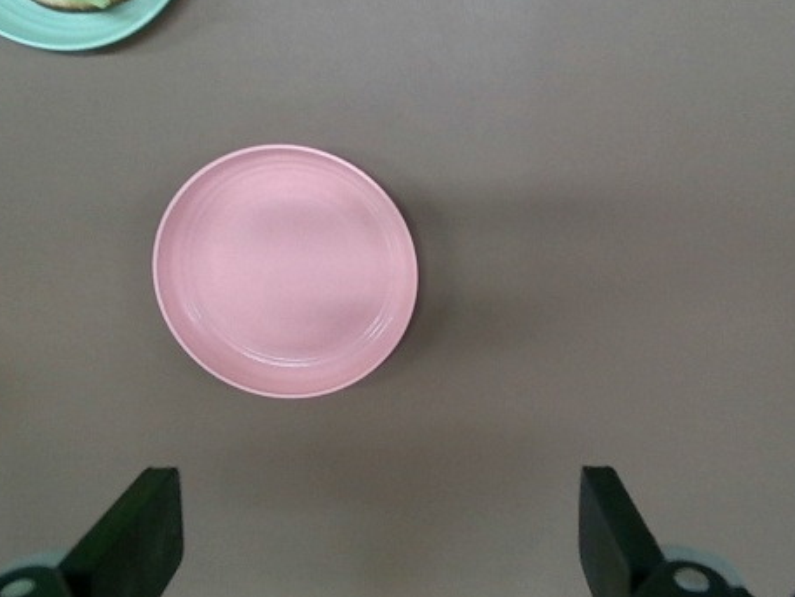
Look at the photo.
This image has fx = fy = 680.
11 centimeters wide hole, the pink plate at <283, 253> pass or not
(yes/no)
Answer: No.
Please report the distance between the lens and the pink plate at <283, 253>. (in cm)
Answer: 52.4 centimeters.
